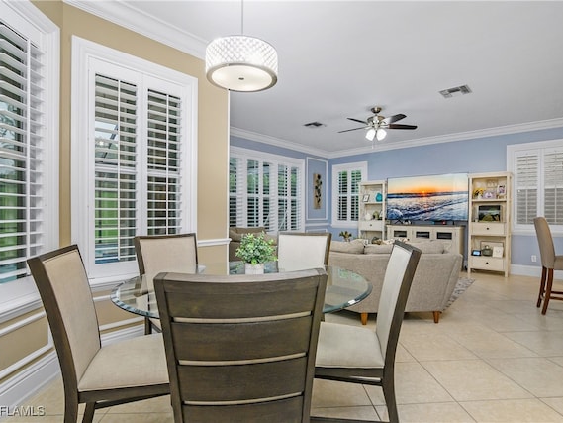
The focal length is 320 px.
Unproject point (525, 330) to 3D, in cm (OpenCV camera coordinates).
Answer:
(235, 114, 301)

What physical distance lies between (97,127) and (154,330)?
5.16ft

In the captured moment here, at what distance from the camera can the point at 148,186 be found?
278 centimetres

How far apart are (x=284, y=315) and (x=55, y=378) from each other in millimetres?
2218

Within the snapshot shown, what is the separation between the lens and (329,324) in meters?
1.81

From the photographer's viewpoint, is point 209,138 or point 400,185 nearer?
point 209,138

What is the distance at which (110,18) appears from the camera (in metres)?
2.56

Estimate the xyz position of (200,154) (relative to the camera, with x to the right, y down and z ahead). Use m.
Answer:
(-0.77, -0.55, 3.10)

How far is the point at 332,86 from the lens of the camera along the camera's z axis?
3946 millimetres

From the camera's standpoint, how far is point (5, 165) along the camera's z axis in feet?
6.25

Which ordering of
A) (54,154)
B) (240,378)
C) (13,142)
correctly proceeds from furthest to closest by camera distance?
(54,154) > (13,142) > (240,378)

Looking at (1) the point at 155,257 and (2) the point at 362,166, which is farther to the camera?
(2) the point at 362,166

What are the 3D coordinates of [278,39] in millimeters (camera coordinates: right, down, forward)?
(-24, -1545, 2895)

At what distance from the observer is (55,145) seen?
7.48 feet

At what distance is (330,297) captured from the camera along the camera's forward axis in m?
1.58

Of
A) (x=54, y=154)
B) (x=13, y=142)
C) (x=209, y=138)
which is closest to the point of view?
(x=13, y=142)

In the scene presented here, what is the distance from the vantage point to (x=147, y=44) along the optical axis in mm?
2783

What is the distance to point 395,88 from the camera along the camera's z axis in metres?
3.96

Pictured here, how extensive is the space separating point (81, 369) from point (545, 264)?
4.32 m

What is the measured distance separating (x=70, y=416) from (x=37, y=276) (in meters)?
0.58

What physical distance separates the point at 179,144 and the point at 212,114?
1.61ft

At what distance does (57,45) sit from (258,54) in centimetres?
151

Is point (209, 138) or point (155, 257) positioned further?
point (209, 138)
